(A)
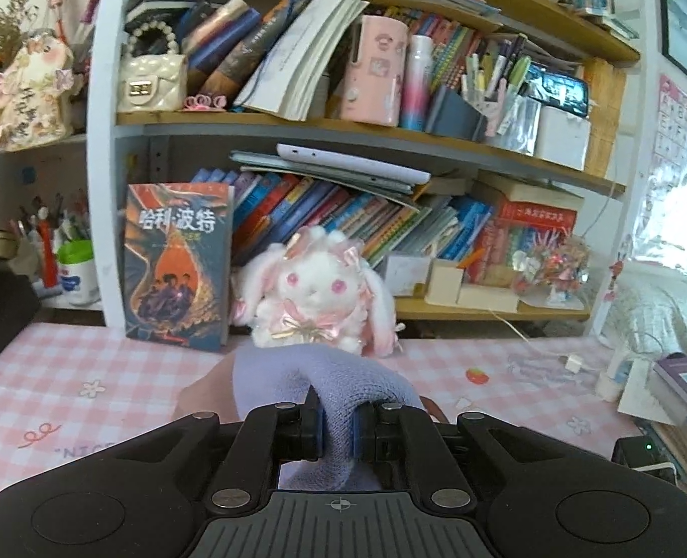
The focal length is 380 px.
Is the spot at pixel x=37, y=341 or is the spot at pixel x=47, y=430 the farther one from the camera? the spot at pixel x=37, y=341
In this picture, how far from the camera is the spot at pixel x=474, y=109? 0.484 meters
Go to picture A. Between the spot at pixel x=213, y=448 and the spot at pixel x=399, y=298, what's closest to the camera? the spot at pixel x=213, y=448
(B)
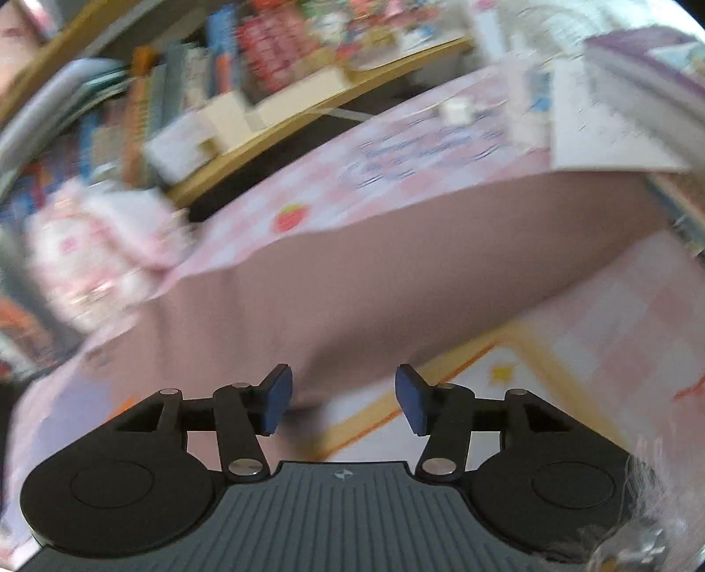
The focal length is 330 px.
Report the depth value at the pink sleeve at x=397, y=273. 0.208 meters
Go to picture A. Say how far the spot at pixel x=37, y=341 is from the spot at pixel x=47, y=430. 0.214 meters
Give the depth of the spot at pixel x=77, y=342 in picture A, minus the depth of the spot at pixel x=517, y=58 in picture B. 0.275 meters
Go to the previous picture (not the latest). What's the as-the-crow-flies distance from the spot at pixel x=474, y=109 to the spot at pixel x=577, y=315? 0.474 meters
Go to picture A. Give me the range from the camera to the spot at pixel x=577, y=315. 0.671 meters
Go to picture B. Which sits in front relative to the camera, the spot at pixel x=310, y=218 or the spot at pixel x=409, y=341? the spot at pixel x=409, y=341
